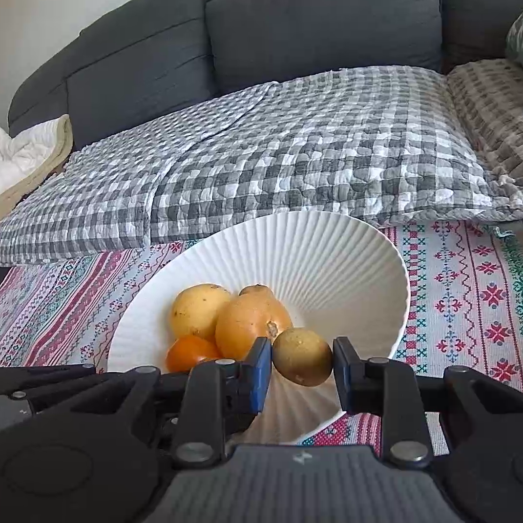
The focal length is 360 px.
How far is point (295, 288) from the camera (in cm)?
27.2
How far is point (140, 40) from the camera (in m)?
0.840
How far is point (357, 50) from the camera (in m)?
0.657
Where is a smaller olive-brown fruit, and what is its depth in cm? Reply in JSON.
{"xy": [303, 356], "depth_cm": 13.6}
